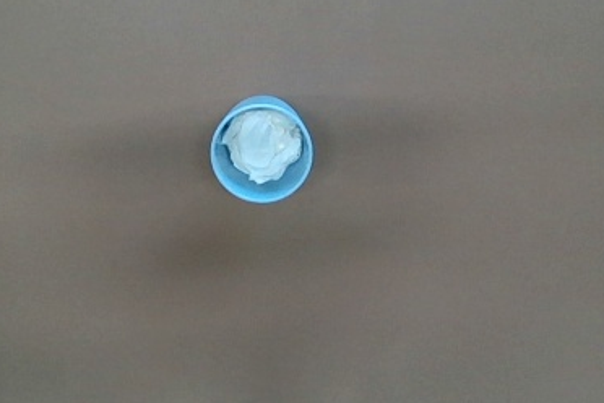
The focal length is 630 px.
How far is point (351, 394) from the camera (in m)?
0.684
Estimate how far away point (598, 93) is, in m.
0.585
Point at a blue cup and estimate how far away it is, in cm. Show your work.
Position in the image: (232, 179)
Edges: (262, 96), (262, 202)
Apparent size = 202 − 96 = 106 px
Real size ≈ 8.8 cm
Depth = focal length × real size ÷ apparent size = 630 × 8.8 ÷ 106 = 52.3 cm
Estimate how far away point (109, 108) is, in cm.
57.6
